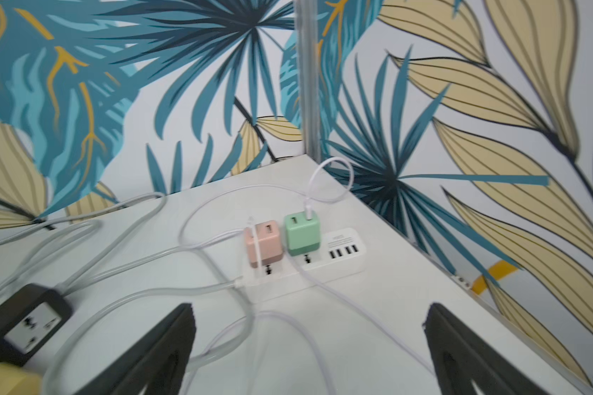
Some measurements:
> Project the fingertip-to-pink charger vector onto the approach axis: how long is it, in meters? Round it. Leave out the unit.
0.16
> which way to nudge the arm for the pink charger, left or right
left
